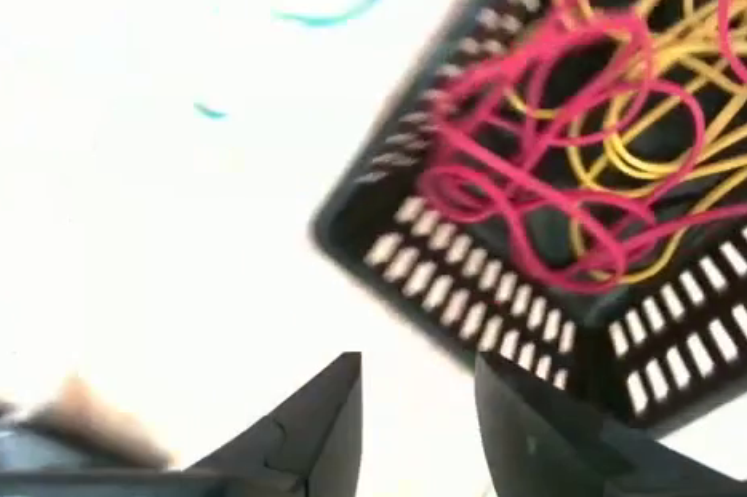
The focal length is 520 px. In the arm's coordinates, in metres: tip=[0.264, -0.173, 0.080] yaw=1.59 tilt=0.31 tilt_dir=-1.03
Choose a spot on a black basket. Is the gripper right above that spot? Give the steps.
Black basket: at (501, 323)
Going straight down, the gripper lands at: (463, 250)
Gap right in the image ≈ 0.015 m
Gap up in the image ≈ -0.018 m
Image right, in the arm's axes = (cos(yaw), sin(yaw)) = (cos(1.59), sin(1.59)) = (-0.019, 1.000)
Image up, in the arm's axes = (-sin(yaw), cos(yaw)) = (-1.000, -0.019)
Move = gap right · image right + gap up · image up = 0.015 · (-0.019, 1.000) + (-0.018) · (-1.000, -0.019) = (0.018, 0.015) m
Target = tip + move = (0.264, -0.173) + (0.018, 0.015) = (0.282, -0.158) m
Length of the move = √(0.018² + 0.015²) = 0.023 m
Lined up (within 0.02 m)? 0.023 ≥ 0.02, so no
